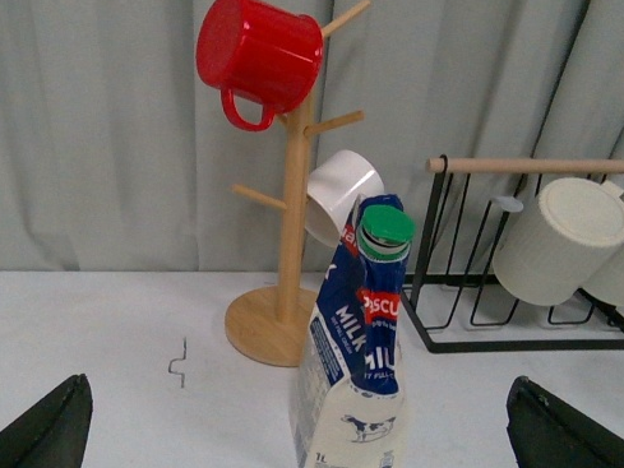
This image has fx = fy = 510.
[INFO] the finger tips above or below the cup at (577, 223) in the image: Below.
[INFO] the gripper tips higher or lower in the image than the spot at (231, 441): Higher.
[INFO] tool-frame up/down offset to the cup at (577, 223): Down: 10.2 centimetres.
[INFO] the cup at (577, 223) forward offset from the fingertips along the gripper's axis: 30.0 centimetres.
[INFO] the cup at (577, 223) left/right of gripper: Right.
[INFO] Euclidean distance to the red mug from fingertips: 29.9 centimetres.
